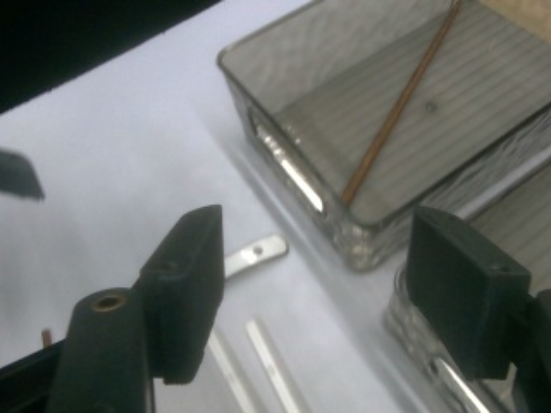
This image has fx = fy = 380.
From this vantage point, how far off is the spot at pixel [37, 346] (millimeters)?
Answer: Approximately 249 millimeters
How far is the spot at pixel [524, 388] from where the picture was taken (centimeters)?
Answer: Approximately 6.3 centimeters
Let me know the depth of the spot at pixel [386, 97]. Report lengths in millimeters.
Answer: Approximately 296 millimeters
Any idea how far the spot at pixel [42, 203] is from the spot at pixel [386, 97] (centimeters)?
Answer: Approximately 28.9 centimeters
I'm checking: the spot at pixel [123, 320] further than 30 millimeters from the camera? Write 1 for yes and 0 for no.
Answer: 1
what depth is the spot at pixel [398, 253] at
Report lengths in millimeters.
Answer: Approximately 241 millimeters
